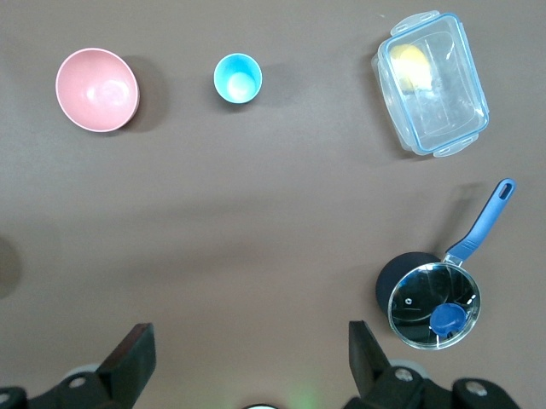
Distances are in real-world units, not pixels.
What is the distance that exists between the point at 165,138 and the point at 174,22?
0.669 feet

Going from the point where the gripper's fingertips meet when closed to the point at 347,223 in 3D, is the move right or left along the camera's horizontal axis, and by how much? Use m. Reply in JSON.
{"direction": "right", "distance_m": 0.153}

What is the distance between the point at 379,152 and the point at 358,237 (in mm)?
169

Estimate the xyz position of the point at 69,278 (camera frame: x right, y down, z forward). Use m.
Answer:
(-0.411, 0.145, 0.655)

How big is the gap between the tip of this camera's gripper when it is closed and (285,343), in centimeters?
57.7

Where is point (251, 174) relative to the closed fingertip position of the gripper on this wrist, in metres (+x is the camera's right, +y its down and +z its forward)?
(-0.035, -0.120, 0.465)

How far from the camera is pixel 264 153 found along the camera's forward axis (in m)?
0.624

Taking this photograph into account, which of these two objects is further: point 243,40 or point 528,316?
point 528,316

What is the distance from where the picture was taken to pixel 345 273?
668 mm

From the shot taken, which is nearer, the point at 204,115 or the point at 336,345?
the point at 204,115

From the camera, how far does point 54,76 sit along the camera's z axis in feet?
1.933

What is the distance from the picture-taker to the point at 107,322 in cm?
67.2

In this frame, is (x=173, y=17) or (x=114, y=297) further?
(x=114, y=297)

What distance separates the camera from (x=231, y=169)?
62.6 centimetres

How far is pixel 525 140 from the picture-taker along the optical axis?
628 mm

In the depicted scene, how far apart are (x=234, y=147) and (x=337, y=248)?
0.925ft

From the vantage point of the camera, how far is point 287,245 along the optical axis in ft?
2.149

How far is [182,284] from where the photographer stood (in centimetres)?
66.2

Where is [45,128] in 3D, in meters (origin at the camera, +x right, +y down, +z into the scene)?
(-0.424, -0.144, 0.604)

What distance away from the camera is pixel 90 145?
0.612 metres

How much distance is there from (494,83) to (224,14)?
511 millimetres

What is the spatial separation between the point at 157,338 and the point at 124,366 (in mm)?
632

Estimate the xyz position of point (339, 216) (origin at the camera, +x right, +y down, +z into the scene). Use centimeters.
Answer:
(12.5, 2.2, 64.8)

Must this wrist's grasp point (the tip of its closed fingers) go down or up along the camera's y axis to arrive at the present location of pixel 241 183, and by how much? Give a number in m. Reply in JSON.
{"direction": "up", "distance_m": 0.102}

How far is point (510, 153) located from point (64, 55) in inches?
33.48
